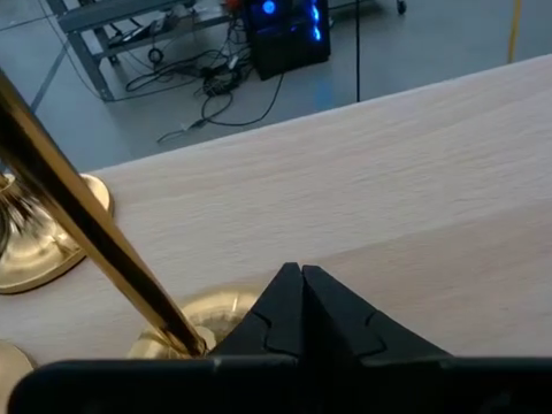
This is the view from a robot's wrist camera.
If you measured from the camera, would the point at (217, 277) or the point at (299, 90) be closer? The point at (217, 277)
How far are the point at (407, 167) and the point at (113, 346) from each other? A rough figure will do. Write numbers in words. Thirteen centimetres
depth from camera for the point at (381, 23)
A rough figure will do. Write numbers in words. Two hundred fifty-nine centimetres
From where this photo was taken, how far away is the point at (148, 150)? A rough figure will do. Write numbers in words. Two hundred three centimetres
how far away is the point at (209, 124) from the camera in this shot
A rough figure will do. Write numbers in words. Two hundred ten centimetres
